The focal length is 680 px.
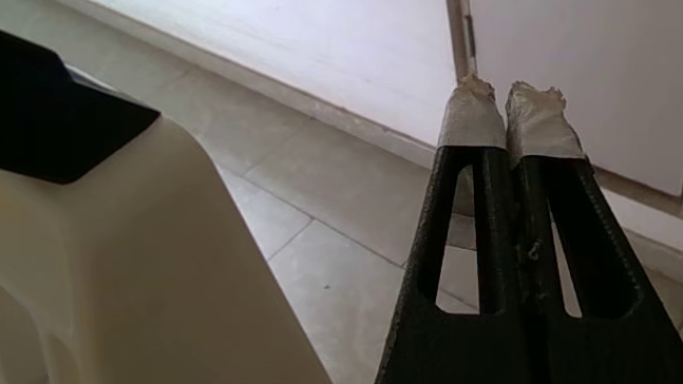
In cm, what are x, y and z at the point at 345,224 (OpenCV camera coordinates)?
(1.8, 7.8, 178.0)

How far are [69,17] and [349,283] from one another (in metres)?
1.978

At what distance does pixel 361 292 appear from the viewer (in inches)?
64.31

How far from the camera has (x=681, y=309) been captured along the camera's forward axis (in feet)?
4.526

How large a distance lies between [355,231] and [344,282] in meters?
0.146

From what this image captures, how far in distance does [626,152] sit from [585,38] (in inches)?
10.78

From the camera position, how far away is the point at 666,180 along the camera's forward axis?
4.341 feet

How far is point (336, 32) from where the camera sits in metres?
1.775

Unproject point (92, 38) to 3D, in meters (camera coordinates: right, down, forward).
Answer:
(-0.960, -0.608, 2.805)

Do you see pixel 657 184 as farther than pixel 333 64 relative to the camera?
No

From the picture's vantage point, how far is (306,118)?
6.902ft

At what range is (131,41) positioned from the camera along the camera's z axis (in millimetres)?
2698

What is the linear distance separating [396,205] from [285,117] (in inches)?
21.24

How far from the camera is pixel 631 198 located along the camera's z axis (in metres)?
1.394

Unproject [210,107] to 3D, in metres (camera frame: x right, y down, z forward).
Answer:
(-0.411, -0.279, 2.282)

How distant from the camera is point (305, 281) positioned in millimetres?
1703

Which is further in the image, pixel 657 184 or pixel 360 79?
pixel 360 79

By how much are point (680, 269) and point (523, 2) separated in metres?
0.678

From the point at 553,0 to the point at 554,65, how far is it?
6.14 inches

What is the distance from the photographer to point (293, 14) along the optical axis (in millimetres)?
1864
